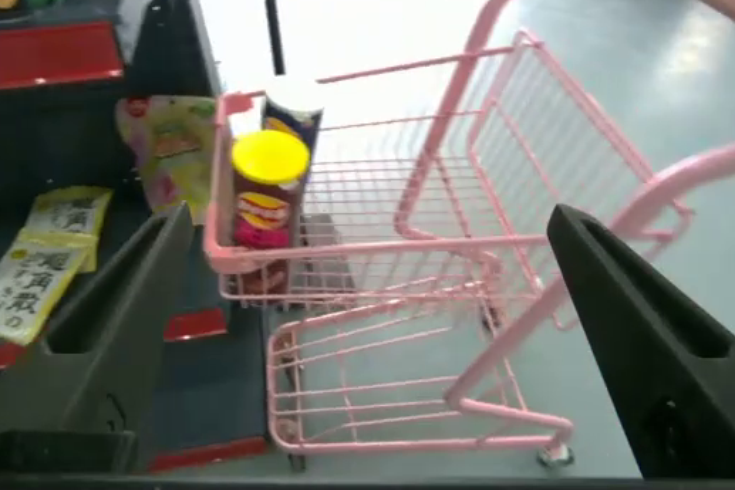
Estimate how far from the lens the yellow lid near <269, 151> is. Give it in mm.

418 millimetres.

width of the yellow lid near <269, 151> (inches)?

2.6 inches.

